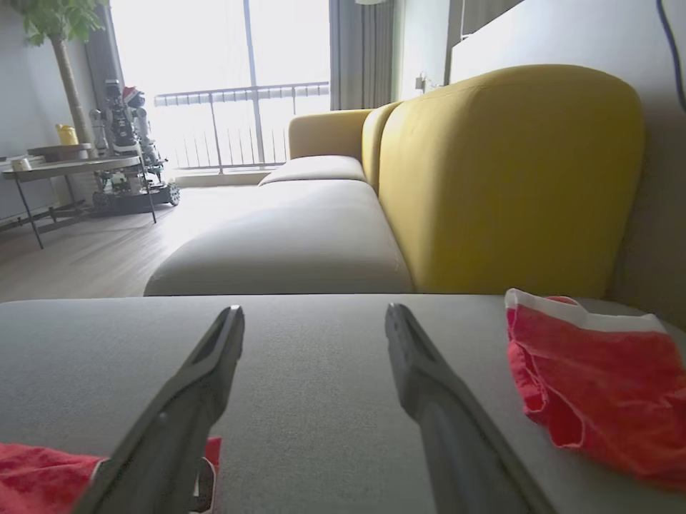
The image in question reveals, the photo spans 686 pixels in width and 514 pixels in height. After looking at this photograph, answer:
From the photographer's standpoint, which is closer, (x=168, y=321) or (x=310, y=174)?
(x=168, y=321)

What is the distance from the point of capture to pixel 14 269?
1657mm

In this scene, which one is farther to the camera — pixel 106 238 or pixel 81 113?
pixel 81 113

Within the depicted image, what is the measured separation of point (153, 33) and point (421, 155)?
4084 millimetres

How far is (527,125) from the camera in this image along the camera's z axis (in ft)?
1.851

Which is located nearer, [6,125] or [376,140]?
[376,140]

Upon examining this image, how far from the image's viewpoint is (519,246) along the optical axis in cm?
61.6

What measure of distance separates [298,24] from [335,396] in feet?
13.376

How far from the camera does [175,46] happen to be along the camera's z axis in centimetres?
361.1

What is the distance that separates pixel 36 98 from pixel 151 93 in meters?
1.211

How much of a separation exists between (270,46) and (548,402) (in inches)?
163.31

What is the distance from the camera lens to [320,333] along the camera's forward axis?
0.400 m

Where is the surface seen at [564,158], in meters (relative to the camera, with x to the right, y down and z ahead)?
(0.332, -0.147, 0.569)

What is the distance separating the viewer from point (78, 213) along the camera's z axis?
2.777 meters

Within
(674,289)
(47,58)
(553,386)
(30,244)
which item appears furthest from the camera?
(47,58)

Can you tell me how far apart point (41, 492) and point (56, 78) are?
13.159 feet

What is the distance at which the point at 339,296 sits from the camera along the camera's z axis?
1.732 ft

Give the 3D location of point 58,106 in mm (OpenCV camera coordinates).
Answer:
(-2515, -1348, 2963)

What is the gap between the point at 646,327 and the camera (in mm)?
326

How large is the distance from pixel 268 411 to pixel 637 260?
60.7 cm

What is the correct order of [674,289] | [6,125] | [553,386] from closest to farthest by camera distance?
[553,386]
[674,289]
[6,125]

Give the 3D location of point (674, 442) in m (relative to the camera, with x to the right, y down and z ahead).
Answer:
(0.217, 0.121, 0.230)

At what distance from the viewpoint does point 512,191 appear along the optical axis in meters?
0.593
